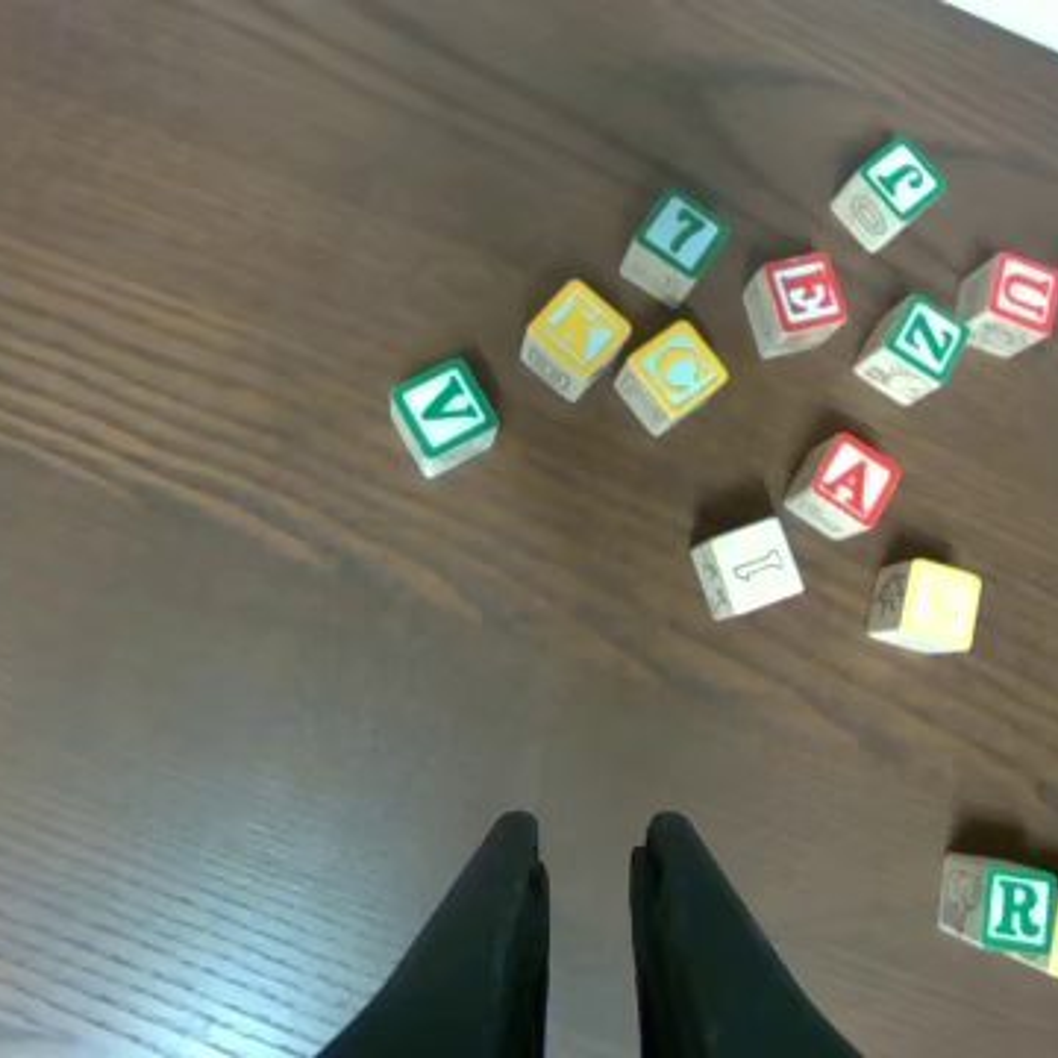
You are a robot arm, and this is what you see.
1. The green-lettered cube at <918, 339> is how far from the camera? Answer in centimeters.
About 38.8 cm.
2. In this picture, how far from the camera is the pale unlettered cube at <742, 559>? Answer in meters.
0.359 m or so.
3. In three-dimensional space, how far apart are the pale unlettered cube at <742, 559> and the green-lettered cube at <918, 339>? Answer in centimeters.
Somewhere around 12.1 cm.
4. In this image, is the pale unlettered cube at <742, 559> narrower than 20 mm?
nope
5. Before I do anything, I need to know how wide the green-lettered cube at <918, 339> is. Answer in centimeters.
That'd be about 3.7 cm.
